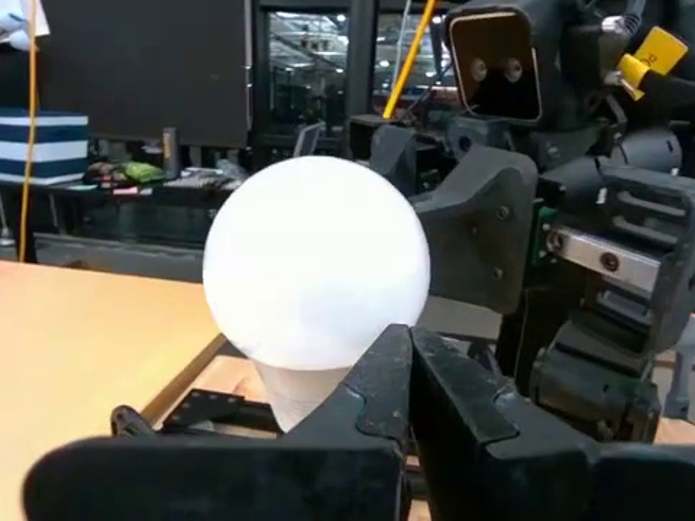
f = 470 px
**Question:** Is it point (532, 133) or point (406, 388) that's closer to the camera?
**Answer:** point (406, 388)

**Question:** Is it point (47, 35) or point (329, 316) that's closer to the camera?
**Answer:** point (329, 316)

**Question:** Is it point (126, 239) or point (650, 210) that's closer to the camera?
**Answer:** point (650, 210)

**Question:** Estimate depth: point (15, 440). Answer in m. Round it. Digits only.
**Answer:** 0.44

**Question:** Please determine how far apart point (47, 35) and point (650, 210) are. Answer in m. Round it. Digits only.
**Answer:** 3.89

